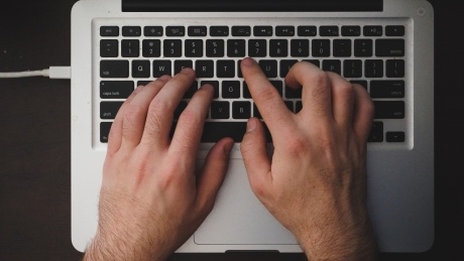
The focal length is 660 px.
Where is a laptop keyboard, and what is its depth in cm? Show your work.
Location: (272, 56)
Edges: (97, 66), (406, 72)
Size in the image = sqrt((406 - 97)^2 + (72 - 66)^2) = 309 px
Physical size ≈ 27.4 cm
Depth = focal length * physical size / size in the image = 660 * 27.4 / 309 = 58.5 cm
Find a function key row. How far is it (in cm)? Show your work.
Location: (260, 31)
Edges: (100, 31), (402, 28)
Size in the image = sqrt((402 - 100)^2 + (31 - 28)^2) = 302 px
Physical size ≈ 26.9 cm
Depth = focal length * physical size / size in the image = 660 * 26.9 / 302 = 58.8 cm
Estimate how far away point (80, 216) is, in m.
0.600
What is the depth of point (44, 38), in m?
0.631
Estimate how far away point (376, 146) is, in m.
0.595
